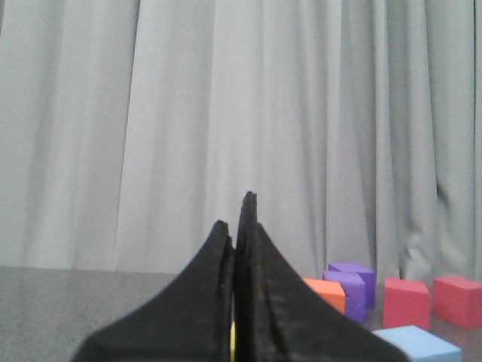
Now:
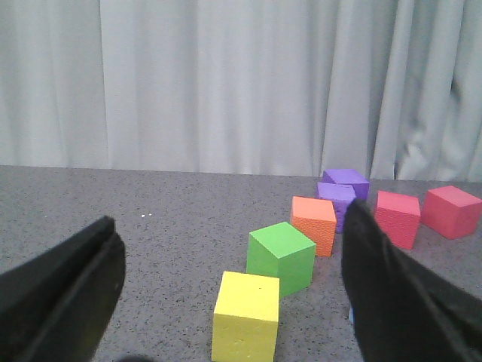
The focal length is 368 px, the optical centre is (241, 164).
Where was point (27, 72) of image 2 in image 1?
[54, 176]
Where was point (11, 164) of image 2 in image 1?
[17, 266]
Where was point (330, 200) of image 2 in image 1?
[337, 282]
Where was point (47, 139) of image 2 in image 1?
[58, 240]
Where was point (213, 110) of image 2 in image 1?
[219, 211]
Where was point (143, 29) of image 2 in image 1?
[162, 141]
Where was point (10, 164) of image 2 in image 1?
[16, 266]
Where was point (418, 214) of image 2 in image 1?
[427, 293]
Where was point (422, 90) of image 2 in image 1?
[411, 194]
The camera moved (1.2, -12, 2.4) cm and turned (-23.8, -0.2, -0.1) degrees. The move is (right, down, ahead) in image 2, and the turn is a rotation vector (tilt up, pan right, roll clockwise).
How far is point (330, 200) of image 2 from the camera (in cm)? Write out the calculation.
Same point in image 1: (337, 282)
Lens distortion: small
Without the rotation = (337, 282) rotated by (23.8, 0.2, 0.1) degrees = (334, 125)
Shift in y = 125 - 200 = -75 px
Pixels from centre = 125 - 164 = -39 px
Depth = (focal length · move down - pixels from centre · move ahead) / shift = (368 · (-12) - (-39) · 2.4) / (-75) = (-4416 - (-93.6)) / (-75) = -4322.4 / (-75) = 57.6 cm
